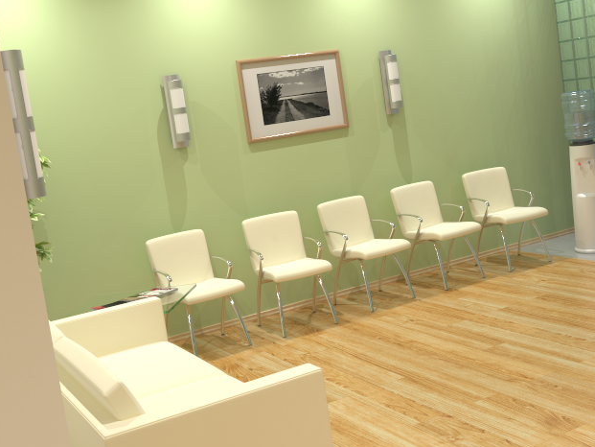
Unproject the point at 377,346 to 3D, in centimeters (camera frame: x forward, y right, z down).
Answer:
(601, 56, 87)

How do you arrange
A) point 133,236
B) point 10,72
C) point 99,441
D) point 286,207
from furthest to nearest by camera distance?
point 286,207 > point 133,236 > point 99,441 > point 10,72

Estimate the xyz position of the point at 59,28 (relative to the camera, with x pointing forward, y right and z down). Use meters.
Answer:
(6.38, -1.78, -1.46)

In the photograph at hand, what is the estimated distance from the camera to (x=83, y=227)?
6.56 meters

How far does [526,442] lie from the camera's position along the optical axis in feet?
13.5

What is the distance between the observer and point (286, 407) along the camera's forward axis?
3285 mm

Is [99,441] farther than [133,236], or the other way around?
[133,236]

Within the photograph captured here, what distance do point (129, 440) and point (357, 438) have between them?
177 cm

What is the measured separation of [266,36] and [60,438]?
17.1ft

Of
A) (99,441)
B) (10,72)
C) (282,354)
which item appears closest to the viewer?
(10,72)

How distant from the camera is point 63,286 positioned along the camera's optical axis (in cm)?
652

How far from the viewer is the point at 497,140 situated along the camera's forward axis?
839 cm

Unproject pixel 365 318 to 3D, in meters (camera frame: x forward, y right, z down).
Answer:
(6.77, 0.54, 0.76)

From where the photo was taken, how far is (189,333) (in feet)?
23.0

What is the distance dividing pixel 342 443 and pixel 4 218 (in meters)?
2.61

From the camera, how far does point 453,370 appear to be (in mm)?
5284

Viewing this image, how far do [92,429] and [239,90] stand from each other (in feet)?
14.4

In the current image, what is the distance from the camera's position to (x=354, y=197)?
7.51m

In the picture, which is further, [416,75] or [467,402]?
[416,75]

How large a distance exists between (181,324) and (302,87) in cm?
226

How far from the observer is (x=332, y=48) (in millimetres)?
7464

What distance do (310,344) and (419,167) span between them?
2.43m

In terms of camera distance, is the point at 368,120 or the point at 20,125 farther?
the point at 368,120
